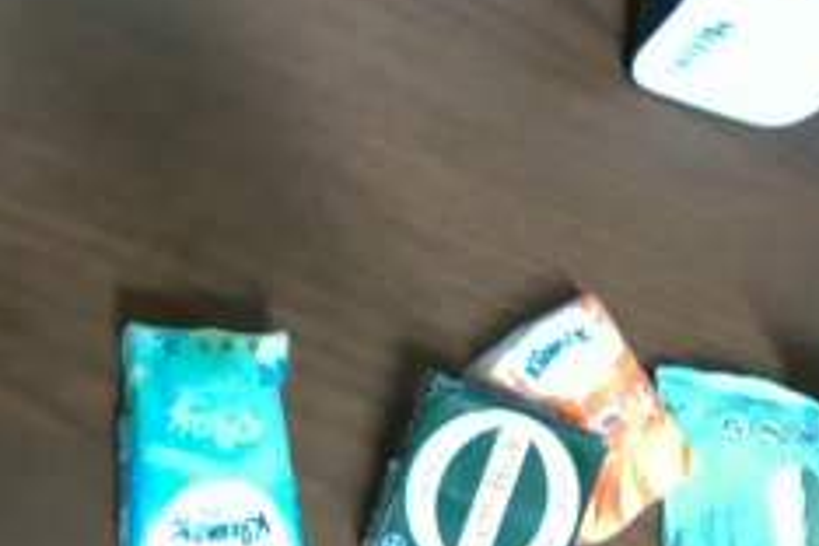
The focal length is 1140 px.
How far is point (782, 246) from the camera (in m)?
0.473
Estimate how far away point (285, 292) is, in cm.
38.9
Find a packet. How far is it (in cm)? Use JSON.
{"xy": [211, 498], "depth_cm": 33.0}
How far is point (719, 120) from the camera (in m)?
0.477
